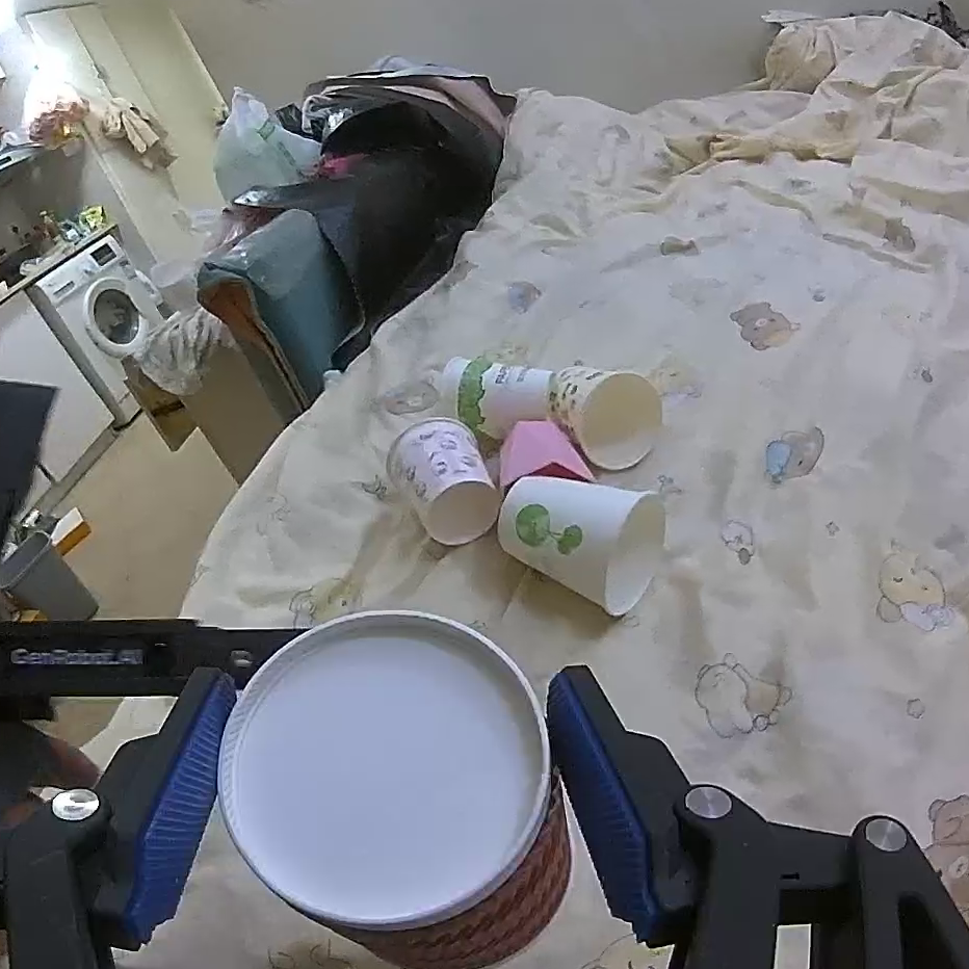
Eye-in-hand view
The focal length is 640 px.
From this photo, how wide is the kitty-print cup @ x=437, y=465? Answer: 57 millimetres
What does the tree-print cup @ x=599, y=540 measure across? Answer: 59 millimetres
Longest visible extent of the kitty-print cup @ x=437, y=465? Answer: 90 millimetres
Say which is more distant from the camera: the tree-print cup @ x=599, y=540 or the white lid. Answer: the tree-print cup
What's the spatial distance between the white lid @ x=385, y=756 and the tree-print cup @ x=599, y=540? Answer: 243 millimetres
